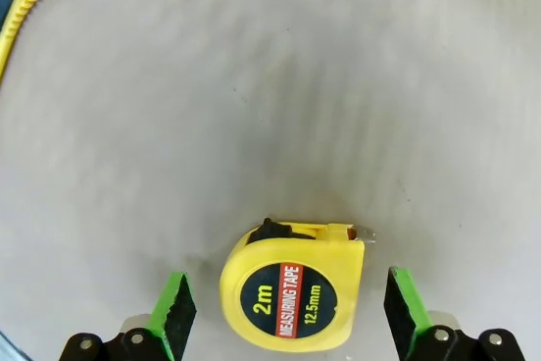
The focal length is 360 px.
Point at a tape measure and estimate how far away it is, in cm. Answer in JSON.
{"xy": [292, 287], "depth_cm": 13.4}
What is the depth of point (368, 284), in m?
0.159
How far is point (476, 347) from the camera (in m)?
0.084
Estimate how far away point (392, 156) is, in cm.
14.2
